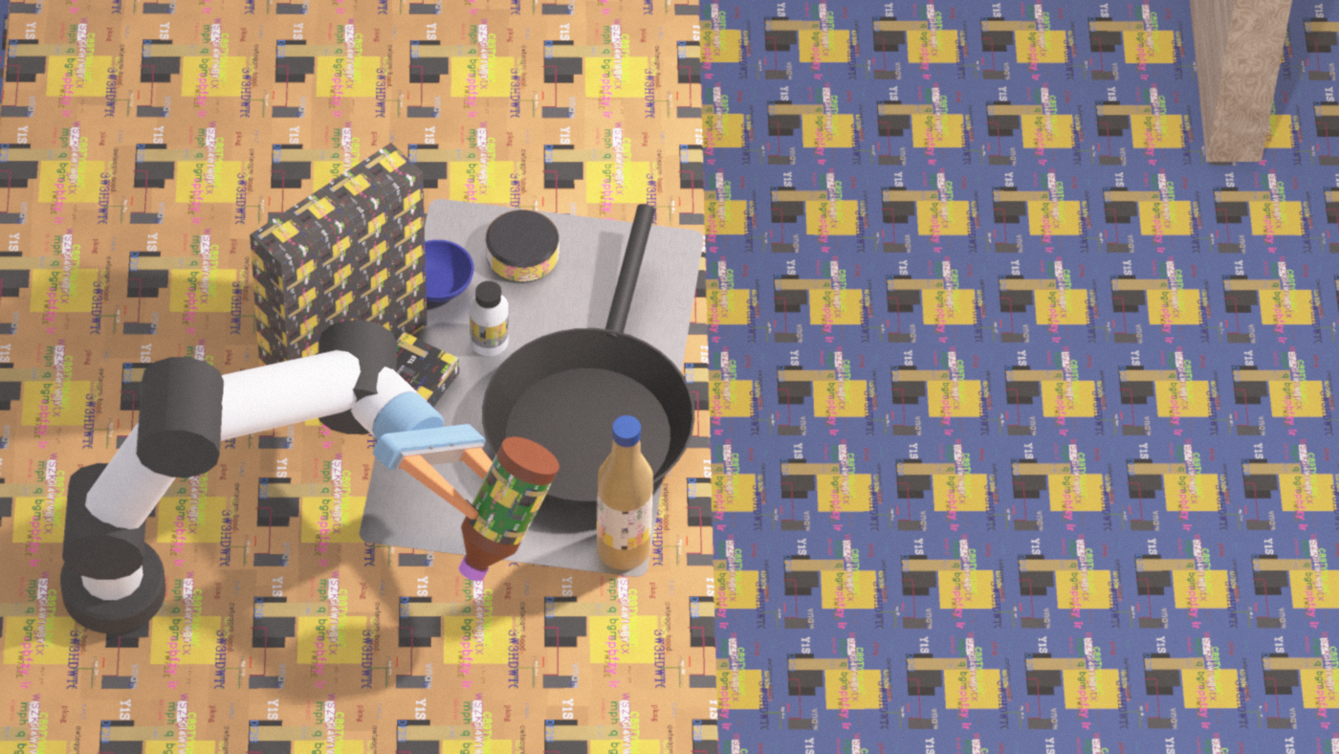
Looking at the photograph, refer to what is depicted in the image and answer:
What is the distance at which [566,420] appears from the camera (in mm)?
5563

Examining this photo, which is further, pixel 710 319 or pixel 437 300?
pixel 710 319

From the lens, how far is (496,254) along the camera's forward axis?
566.2 cm

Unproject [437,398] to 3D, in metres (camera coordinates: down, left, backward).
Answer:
(0.024, 0.263, -5.573)

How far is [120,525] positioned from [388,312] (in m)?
0.471

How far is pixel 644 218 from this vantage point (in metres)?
5.650

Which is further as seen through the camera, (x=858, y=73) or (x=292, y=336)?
(x=858, y=73)

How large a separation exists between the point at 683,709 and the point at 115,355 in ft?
2.621

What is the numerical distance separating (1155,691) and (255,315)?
1.569 meters

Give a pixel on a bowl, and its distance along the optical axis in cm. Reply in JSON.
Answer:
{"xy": [447, 270], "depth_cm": 568.5}

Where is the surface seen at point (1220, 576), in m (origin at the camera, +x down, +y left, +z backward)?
(0.268, -0.740, -6.592)

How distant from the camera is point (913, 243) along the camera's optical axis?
22.682ft

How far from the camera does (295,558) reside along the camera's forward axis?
545.0cm

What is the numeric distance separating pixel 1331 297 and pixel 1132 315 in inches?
11.15

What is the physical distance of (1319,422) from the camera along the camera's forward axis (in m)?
6.746

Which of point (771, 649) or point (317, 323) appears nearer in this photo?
point (317, 323)

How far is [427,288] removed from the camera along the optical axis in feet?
18.598

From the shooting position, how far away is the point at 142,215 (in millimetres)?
5728
